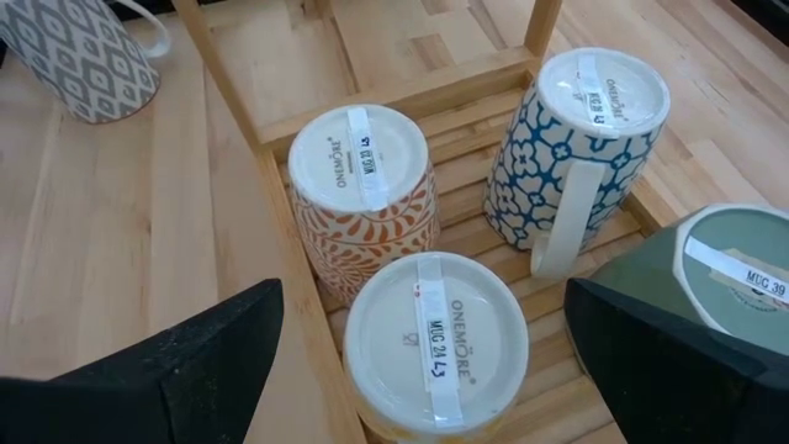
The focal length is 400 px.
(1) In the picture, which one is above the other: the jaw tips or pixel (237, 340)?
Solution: The jaw tips appear above pixel (237, 340) in the picture.
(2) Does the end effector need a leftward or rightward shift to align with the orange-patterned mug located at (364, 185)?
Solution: Left.
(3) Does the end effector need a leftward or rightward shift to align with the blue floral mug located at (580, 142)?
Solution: Right.
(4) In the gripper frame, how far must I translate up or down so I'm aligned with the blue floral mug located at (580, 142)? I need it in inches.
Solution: Move the gripper 1.0 inches up.
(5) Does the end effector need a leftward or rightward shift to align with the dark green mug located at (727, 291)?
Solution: Right.
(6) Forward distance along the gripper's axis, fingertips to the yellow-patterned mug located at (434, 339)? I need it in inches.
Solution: 0.9 inches along the approach axis.
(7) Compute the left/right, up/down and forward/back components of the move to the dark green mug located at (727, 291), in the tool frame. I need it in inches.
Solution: It's 4.9 inches right, 1.0 inches down and 1.8 inches forward.
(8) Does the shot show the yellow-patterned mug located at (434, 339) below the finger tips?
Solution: Yes.
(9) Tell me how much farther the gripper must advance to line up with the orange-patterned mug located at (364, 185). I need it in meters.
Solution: Looks like 0.074 meters.
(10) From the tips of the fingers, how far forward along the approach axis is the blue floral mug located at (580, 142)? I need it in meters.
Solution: Close to 0.097 meters.
